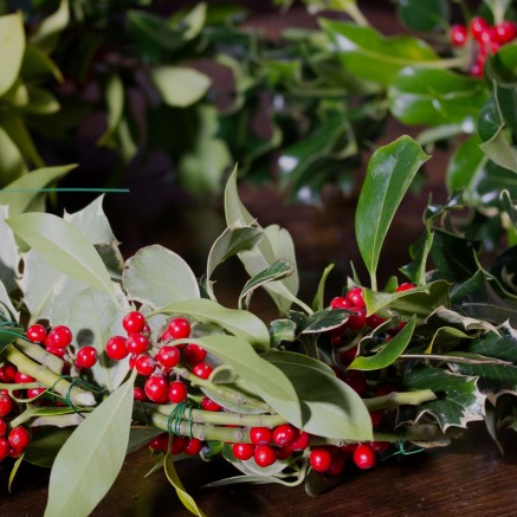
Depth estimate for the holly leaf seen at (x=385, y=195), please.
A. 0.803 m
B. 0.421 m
A
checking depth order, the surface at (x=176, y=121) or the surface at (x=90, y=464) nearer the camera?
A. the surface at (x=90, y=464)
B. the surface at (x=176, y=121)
A
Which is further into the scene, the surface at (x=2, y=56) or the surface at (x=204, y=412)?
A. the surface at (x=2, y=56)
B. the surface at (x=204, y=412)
A
